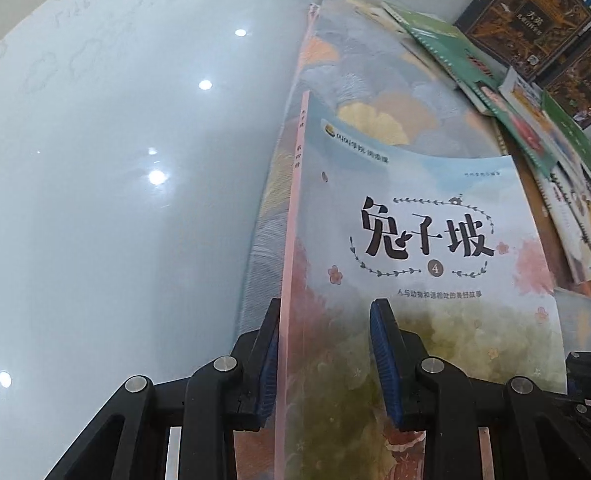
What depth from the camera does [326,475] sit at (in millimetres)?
102

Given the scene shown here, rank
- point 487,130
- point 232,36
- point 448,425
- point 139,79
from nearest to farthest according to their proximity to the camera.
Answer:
point 448,425 < point 139,79 < point 232,36 < point 487,130

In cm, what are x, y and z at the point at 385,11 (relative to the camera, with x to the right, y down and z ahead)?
(11.1, -30.4, 30.2)

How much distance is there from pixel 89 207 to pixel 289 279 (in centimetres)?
11.0

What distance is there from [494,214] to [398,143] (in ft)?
0.288

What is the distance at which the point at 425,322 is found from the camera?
0.492ft

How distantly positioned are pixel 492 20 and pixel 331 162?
0.485 m

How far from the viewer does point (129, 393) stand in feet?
0.224

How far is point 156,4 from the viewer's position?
21.1cm

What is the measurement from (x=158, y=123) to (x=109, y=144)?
3.3cm

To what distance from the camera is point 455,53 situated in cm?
27.5

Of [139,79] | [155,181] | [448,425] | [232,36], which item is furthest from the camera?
[232,36]

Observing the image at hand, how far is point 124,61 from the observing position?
17.2cm

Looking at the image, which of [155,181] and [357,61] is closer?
[155,181]

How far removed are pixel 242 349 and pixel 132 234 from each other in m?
0.081

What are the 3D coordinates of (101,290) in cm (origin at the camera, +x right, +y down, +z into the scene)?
(-9.0, 2.4, 11.7)

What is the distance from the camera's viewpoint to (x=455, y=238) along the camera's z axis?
0.577ft

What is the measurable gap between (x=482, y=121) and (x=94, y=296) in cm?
34.4

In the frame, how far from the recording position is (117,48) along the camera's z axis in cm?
17.6

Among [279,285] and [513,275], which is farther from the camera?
[513,275]

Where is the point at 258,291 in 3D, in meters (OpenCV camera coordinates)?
(-0.017, 0.023, 0.134)

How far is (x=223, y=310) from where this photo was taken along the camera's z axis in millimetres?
128

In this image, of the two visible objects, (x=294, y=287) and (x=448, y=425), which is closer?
(x=448, y=425)
